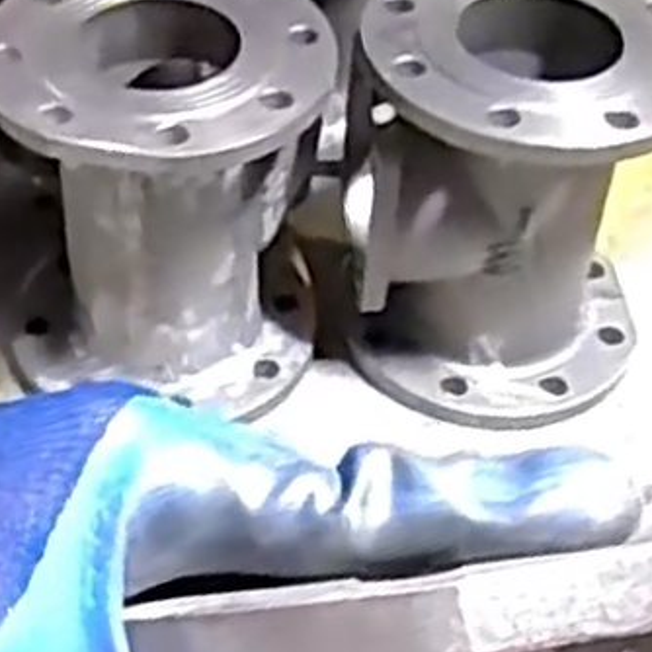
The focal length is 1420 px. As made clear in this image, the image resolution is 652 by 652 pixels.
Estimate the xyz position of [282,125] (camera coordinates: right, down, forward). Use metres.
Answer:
(-0.026, -0.116, 0.822)

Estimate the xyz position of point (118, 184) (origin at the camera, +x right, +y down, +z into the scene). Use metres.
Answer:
(-0.132, -0.090, 0.894)

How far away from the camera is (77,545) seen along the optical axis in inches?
10.19

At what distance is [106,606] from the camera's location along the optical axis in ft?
0.847

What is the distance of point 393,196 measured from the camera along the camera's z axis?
2.997ft

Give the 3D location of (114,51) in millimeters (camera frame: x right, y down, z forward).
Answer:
(-138, -179, 918)

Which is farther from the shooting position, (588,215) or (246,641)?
(588,215)

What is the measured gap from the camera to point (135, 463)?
0.265 m

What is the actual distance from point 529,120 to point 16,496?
2.034ft

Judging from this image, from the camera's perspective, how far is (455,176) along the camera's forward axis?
0.872 m

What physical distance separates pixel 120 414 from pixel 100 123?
0.566m

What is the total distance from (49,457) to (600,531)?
0.339 ft

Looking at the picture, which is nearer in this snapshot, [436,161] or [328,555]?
[328,555]

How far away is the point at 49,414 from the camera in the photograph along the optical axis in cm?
27.4

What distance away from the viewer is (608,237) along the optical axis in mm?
1132

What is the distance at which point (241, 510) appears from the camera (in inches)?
10.50

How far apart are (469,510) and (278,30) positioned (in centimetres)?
65.6

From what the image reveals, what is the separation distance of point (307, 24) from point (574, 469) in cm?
65.9

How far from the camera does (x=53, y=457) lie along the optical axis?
265 mm
